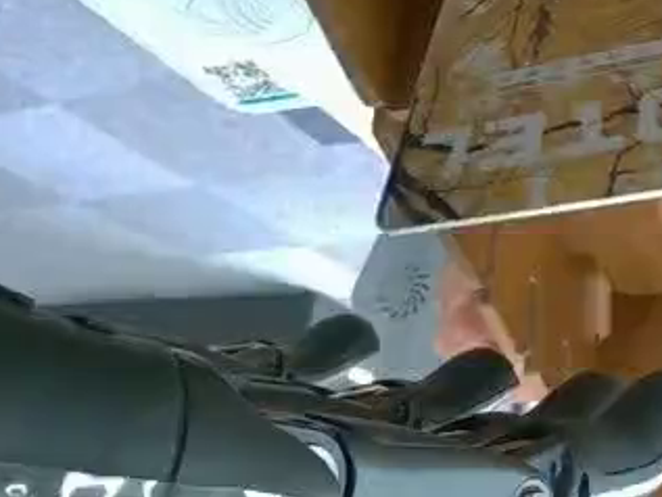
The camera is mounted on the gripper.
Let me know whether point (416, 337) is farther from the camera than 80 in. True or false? false
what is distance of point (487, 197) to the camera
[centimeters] It's about 9.9 cm away.
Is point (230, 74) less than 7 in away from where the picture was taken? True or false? false
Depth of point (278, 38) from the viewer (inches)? 9.7 in from the camera.
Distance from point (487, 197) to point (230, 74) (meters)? About 0.181 m apart.
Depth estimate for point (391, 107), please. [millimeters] About 163 mm from the camera.
